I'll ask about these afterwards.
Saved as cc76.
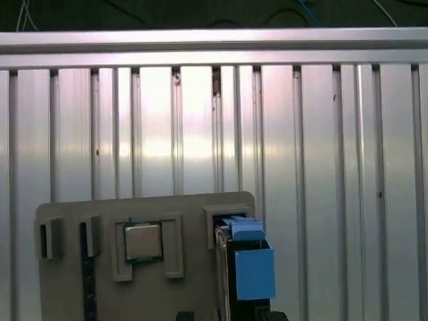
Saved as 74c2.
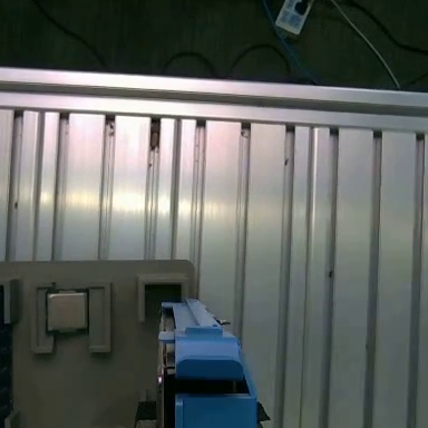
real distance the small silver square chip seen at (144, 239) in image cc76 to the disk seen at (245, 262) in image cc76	16.1 cm
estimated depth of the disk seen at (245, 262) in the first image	19.1 cm
